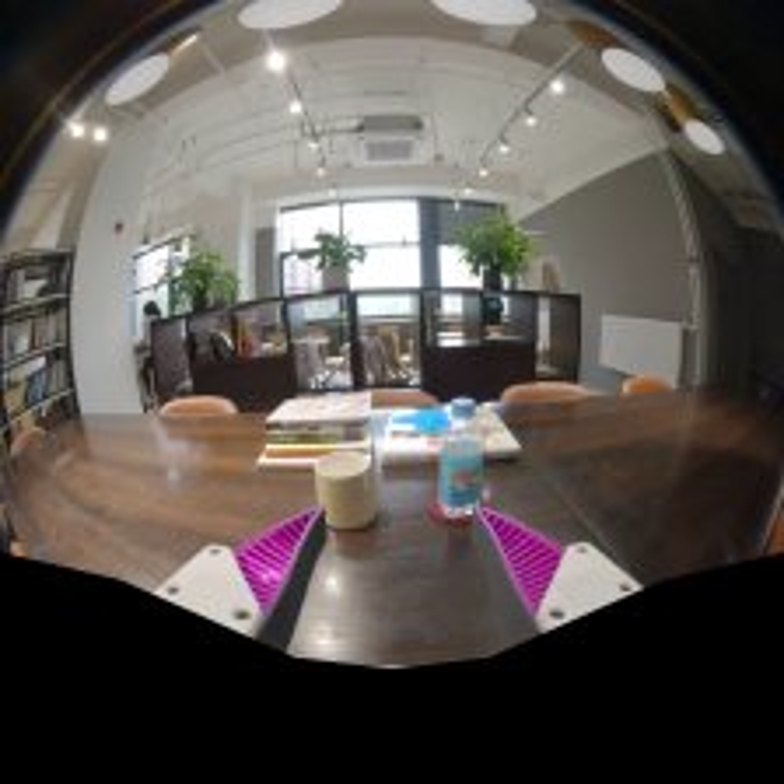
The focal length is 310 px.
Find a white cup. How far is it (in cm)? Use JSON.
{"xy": [344, 481], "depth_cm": 38.6}
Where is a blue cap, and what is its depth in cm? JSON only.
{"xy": [460, 407], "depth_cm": 38.0}
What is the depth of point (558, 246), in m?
4.234
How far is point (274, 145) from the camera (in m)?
3.518
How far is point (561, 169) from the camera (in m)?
3.407
